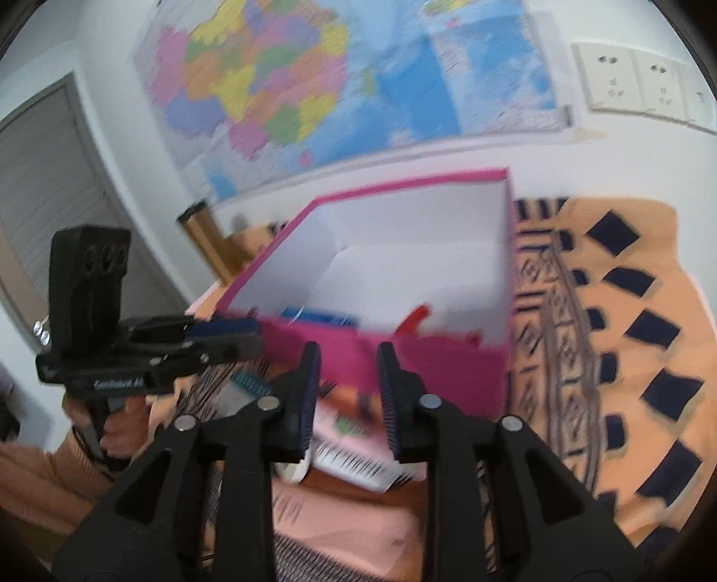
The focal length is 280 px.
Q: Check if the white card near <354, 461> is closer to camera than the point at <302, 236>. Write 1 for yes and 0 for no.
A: 1
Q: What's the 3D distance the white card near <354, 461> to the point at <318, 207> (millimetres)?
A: 357 mm
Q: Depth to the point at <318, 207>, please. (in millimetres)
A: 423 mm
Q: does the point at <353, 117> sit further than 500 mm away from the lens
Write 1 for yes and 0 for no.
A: 0
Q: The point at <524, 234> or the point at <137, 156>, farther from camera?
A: the point at <137, 156>
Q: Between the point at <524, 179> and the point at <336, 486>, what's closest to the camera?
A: the point at <336, 486>
